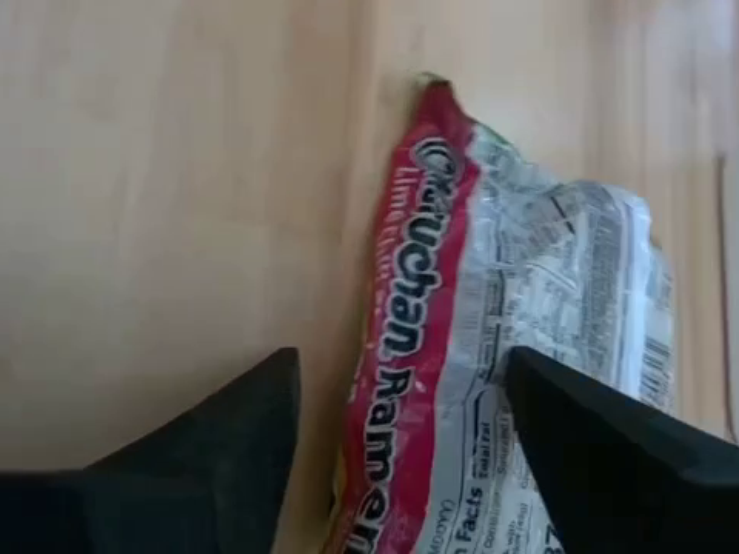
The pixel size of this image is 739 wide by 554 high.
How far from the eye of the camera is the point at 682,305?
0.238 m

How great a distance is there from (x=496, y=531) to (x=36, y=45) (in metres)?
0.123

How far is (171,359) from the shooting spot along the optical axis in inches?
3.63

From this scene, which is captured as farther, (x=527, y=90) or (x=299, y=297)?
(x=527, y=90)

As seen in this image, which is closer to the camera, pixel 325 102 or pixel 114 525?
pixel 114 525

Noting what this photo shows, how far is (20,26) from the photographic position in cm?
8.3

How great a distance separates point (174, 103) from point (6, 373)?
0.184 feet

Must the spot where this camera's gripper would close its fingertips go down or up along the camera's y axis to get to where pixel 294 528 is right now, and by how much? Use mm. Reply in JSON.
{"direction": "down", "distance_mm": 34}

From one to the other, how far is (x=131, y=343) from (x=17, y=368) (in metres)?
0.017

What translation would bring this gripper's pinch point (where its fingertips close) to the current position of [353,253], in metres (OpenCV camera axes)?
(-0.013, -0.025, 0.011)

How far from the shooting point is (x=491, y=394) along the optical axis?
10.5 centimetres

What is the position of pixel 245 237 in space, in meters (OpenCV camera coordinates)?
(-0.026, -0.008, 0.104)

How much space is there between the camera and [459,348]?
105 mm

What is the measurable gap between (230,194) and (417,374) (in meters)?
0.053

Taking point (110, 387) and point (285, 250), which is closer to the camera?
point (110, 387)

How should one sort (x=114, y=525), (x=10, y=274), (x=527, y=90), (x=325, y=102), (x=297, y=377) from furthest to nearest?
(x=527, y=90) → (x=325, y=102) → (x=297, y=377) → (x=10, y=274) → (x=114, y=525)

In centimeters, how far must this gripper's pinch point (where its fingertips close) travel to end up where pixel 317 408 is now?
2.3

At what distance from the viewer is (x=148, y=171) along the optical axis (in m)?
0.093

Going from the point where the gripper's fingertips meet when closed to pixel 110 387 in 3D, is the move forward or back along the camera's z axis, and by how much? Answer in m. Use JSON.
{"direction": "back", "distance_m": 0.024}

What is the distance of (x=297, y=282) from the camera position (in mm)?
110

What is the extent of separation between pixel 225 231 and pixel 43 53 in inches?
1.68

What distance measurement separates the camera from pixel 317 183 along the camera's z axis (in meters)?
0.116

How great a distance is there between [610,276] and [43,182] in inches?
5.00

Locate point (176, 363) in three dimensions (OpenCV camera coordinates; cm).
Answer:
(-3.6, 1.6, 9.3)

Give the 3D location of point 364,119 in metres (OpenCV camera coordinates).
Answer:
(-0.001, -0.040, 0.127)

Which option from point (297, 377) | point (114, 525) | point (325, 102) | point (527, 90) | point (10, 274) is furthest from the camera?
point (527, 90)

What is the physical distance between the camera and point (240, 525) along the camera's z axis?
0.068 metres
